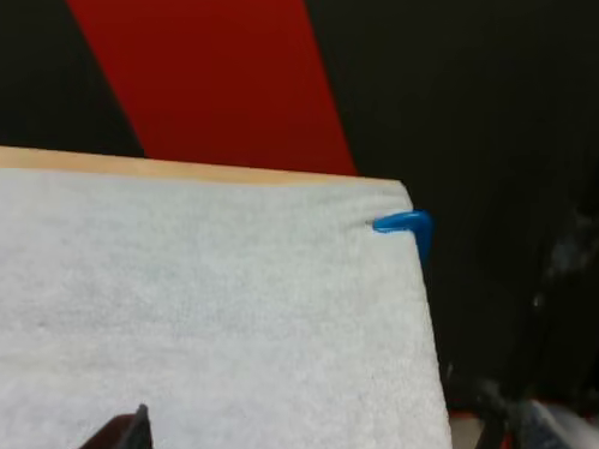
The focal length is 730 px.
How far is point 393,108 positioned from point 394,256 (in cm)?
38.6

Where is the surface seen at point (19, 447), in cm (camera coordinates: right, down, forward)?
(-17.0, 13.5, 44.1)

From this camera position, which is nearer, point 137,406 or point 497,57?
point 137,406

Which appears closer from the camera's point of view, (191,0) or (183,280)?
(183,280)

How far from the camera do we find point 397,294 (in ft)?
1.897

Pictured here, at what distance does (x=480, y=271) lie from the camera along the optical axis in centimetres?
114.2

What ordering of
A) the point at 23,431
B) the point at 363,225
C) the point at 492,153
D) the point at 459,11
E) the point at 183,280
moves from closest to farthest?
the point at 23,431 → the point at 183,280 → the point at 363,225 → the point at 459,11 → the point at 492,153

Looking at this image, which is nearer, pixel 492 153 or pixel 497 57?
pixel 497 57

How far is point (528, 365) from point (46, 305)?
25.24 inches

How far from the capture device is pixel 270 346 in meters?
0.523

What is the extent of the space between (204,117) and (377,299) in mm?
489

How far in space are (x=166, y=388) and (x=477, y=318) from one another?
0.829 meters

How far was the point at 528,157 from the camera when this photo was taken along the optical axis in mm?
994

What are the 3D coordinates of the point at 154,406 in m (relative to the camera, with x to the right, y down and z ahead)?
(-0.095, 0.119, 0.473)

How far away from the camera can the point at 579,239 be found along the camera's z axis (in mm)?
808

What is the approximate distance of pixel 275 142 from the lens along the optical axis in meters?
0.999

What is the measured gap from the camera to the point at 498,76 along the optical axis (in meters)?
0.918

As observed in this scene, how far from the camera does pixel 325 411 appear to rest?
1.586 feet

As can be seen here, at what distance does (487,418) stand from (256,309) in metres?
0.594

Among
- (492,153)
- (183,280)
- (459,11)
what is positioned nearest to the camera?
(183,280)

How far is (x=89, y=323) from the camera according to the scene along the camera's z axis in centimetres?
52.3

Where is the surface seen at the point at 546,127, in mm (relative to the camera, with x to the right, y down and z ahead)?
(320, -125, 960)

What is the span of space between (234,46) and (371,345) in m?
0.503
